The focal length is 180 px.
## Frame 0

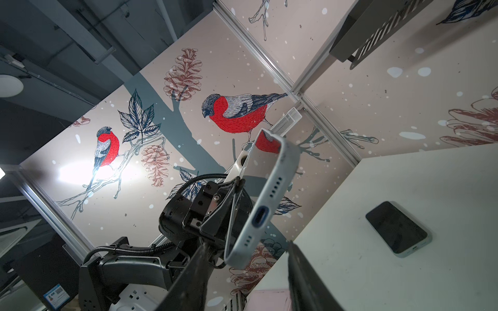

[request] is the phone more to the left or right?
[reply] Right.
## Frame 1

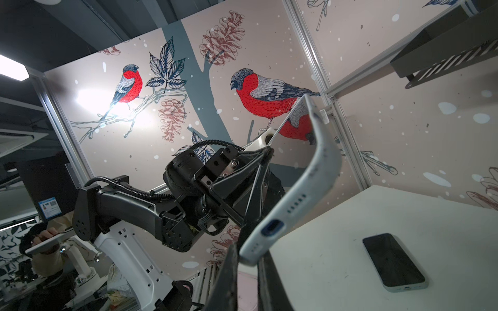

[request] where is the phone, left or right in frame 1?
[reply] Right.
